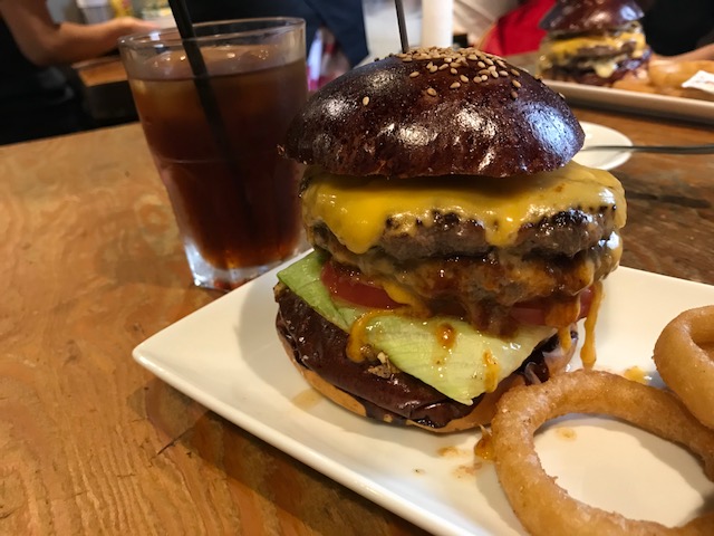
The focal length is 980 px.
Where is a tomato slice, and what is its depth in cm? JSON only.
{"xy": [355, 287], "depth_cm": 34.7}
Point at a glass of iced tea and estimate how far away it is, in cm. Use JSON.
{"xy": [224, 139], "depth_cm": 43.3}
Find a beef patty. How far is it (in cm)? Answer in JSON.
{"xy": [489, 268], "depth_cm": 32.2}
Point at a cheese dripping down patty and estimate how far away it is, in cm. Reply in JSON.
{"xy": [457, 198], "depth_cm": 31.9}
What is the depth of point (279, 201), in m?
0.464
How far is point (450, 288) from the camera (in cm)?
32.7
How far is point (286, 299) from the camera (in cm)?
37.4
